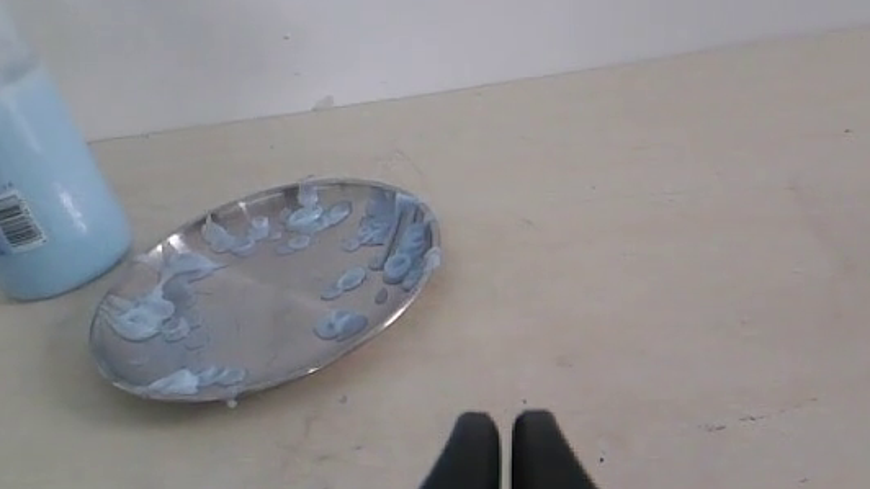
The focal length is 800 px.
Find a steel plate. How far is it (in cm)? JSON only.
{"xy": [264, 291], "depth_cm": 49.9}
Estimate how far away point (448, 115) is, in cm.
67.2
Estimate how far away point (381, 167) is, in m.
0.614
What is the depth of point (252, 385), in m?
0.407
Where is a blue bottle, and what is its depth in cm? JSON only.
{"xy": [43, 188], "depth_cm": 50.7}
